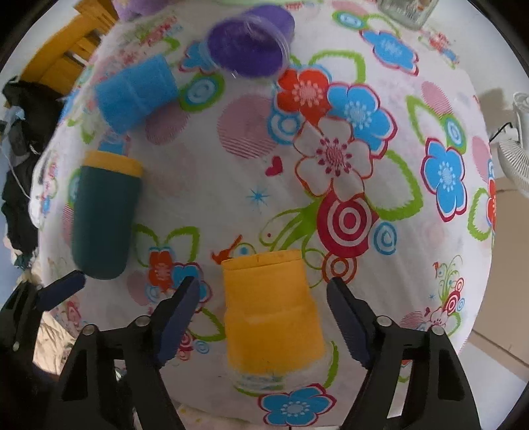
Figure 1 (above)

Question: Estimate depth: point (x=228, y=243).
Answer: 0.165 m.

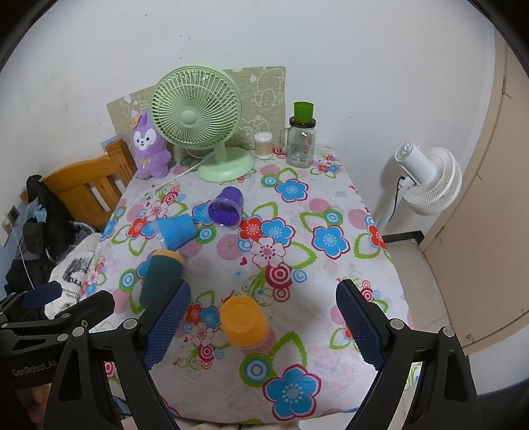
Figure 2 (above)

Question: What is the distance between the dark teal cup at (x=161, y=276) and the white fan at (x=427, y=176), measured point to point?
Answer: 0.842 m.

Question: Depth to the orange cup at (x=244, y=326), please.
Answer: 0.234 m.

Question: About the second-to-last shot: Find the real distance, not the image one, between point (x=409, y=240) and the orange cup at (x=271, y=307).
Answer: 0.135 m.

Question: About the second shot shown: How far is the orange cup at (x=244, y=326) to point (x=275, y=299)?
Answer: 0.113 m.

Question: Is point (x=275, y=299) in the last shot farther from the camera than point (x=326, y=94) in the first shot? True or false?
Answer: True.

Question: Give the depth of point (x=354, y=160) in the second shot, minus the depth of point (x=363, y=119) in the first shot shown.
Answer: 0.581 m.

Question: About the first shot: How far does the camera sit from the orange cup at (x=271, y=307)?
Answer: 0.112 m.

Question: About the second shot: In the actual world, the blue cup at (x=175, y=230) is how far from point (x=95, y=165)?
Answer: 0.580 m.

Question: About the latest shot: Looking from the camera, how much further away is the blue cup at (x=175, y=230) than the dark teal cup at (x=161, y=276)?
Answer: 0.066 m.

